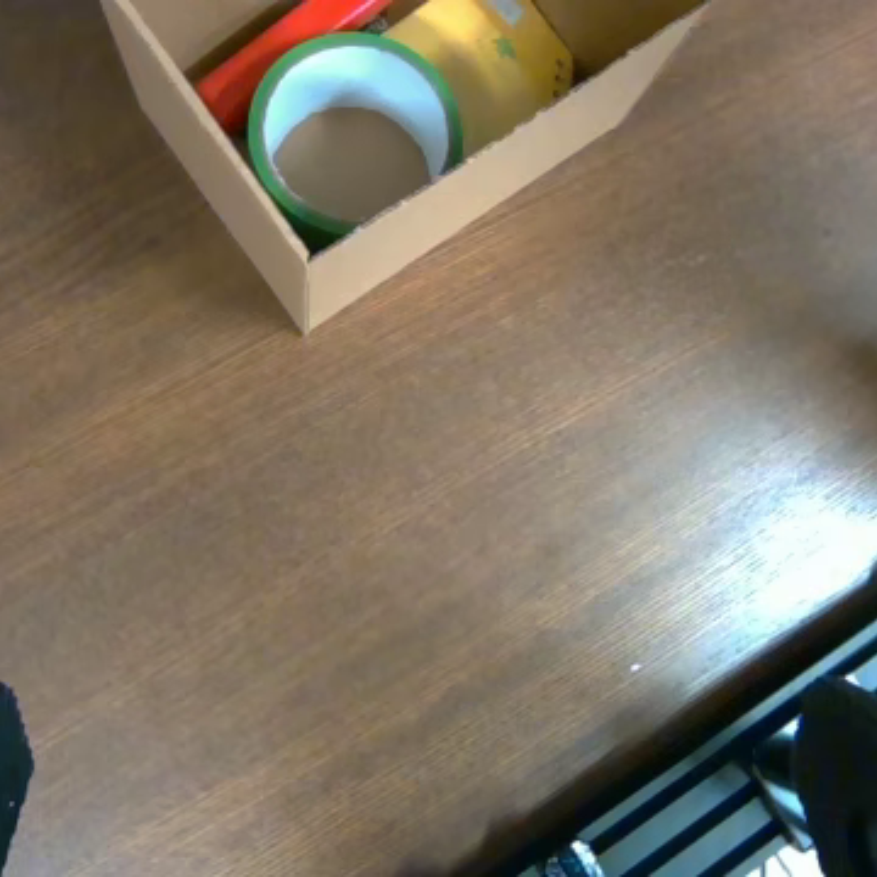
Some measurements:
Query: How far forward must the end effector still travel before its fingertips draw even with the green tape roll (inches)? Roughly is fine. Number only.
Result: 12
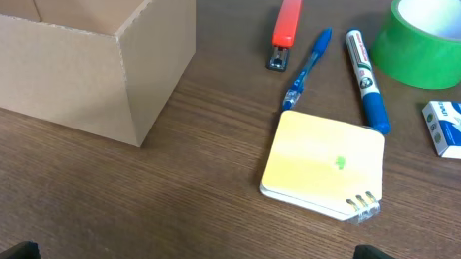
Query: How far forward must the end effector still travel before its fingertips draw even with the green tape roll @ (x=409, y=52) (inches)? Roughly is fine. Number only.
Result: 9
